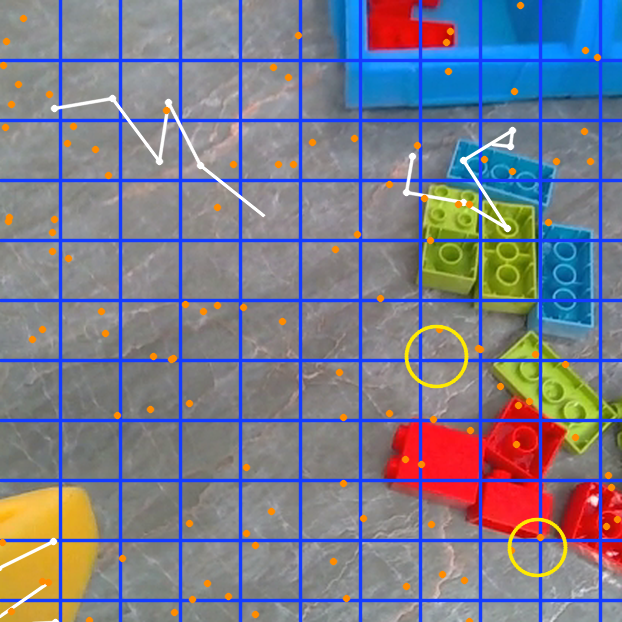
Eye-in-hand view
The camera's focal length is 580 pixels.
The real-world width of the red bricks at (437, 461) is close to 0.04 m.
